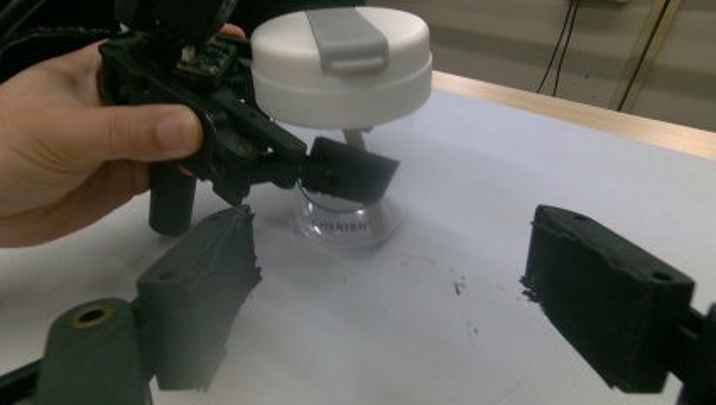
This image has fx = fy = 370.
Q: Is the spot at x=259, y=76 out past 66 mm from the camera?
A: Yes.
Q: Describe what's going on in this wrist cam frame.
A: A hand at the left is holding a black mechanical device next to a clear container with a wide white lid on a white table. Two worn black gripper fingers reach in from the lower left and lower right. The tabletop has some dark marks, and there's a wall with thin cables in the background.
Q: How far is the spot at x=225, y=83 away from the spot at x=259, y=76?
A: The vector from the spot at x=225, y=83 to the spot at x=259, y=76 has a length of 23 mm.
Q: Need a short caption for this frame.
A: Hand-held black gripper beside a lidded clear container
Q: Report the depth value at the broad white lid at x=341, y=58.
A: The camera depth at the broad white lid at x=341, y=58 is 133 mm.
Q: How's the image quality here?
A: It's a bit soft and grainy, with dull, uneven indoor lighting.
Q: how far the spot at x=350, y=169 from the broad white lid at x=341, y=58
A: As the crow flies, the spot at x=350, y=169 to the broad white lid at x=341, y=58 is 42 mm.
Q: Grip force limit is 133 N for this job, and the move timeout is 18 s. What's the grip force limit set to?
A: 133 N
